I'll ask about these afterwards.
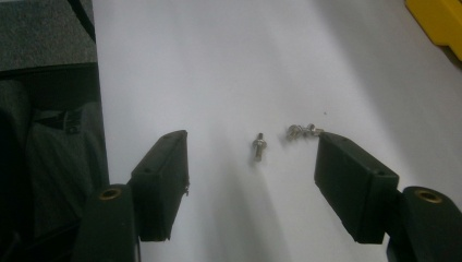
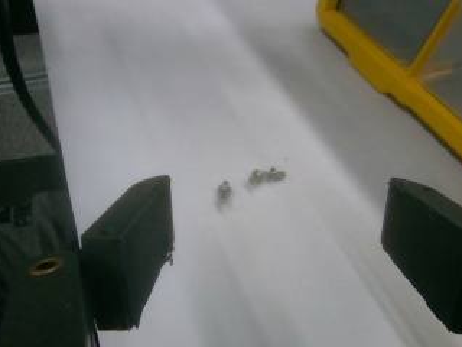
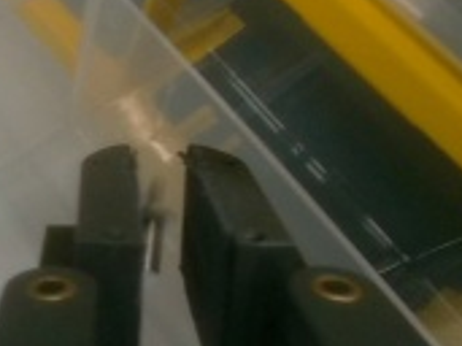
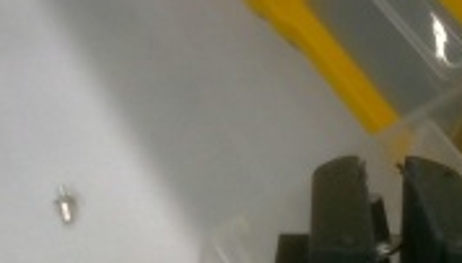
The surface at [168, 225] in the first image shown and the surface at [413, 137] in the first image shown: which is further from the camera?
the surface at [413, 137] in the first image shown

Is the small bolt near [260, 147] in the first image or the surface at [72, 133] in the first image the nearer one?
the small bolt near [260, 147] in the first image

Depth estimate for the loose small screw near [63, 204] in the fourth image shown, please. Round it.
roughly 27 cm

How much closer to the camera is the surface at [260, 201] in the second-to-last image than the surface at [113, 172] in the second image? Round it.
12 cm

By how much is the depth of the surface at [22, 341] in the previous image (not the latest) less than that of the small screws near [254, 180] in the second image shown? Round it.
16 cm

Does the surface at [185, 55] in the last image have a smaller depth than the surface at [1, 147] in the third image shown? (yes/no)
no

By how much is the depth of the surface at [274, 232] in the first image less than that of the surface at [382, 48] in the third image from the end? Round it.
16 cm

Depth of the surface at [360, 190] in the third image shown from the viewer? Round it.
roughly 24 cm

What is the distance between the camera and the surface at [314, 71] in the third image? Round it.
roughly 24 cm

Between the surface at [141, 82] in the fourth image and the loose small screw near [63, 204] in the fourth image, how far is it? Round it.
roughly 7 cm

